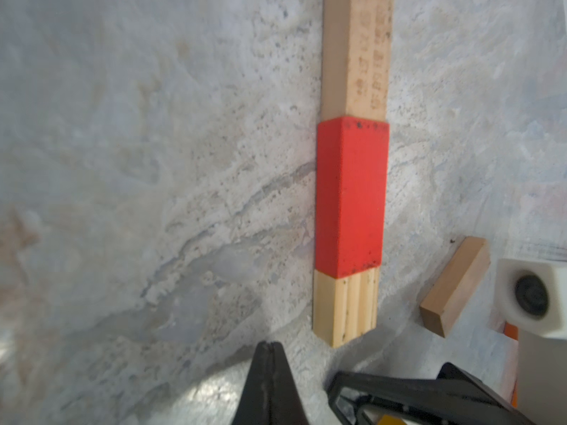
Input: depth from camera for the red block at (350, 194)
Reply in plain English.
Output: The red block at (350, 194) appears at a camera distance of 9.4 cm.
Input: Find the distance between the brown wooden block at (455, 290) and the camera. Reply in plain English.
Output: In camera coordinates, the brown wooden block at (455, 290) has a depth of 16.6 cm.
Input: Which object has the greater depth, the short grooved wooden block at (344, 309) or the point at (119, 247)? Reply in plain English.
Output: Of the two, the short grooved wooden block at (344, 309) and the point at (119, 247), the farther is the short grooved wooden block at (344, 309).
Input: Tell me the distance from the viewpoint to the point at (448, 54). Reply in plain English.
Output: The estimated depth of the point at (448, 54) from the camera is 14.9 cm.
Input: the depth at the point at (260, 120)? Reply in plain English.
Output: The point at (260, 120) lies at roughly 8.5 cm from the camera.
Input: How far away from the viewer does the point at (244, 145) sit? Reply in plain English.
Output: In camera coordinates, the point at (244, 145) has a depth of 8.3 cm.
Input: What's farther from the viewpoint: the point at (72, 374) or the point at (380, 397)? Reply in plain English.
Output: Between the point at (72, 374) and the point at (380, 397), the greater distance from the camera belongs to the point at (380, 397).
